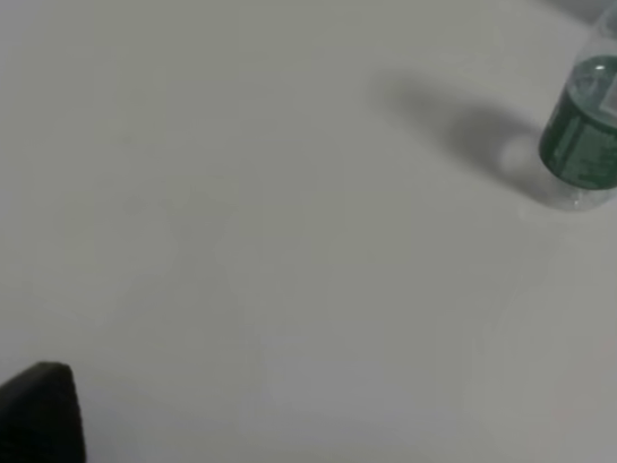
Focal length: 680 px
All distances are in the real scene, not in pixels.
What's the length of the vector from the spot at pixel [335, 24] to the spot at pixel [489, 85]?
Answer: Around 120 millimeters, point to point.
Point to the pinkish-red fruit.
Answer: I can't find the pinkish-red fruit in this picture.
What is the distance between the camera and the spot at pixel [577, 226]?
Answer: Roughly 394 millimeters from the viewpoint.
